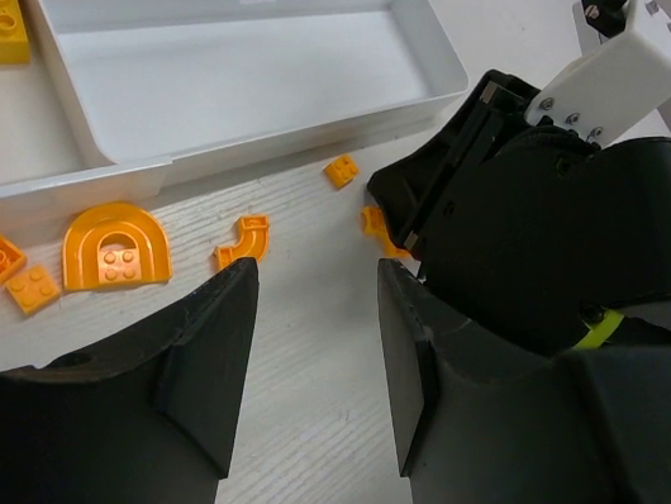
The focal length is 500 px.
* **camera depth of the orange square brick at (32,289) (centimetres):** 21.4
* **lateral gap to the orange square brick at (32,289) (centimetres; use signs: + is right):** -12.9
